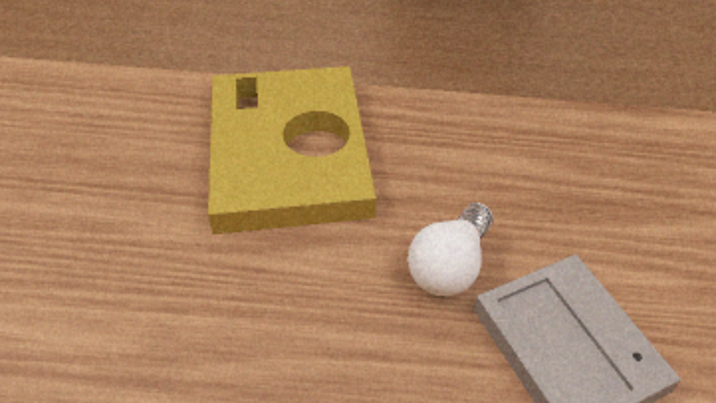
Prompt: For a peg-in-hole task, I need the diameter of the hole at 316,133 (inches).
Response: 1.7 inches

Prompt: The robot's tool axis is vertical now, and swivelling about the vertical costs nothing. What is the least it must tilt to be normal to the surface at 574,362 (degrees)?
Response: 0 degrees

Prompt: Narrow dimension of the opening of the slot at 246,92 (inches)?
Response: 0.5 inches

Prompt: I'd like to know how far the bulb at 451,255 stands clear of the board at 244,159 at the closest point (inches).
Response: 1.4 inches

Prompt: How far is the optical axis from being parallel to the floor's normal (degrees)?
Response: 41 degrees

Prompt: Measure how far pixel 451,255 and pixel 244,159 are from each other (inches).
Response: 5.6 inches

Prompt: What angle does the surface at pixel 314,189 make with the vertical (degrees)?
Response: 90 degrees

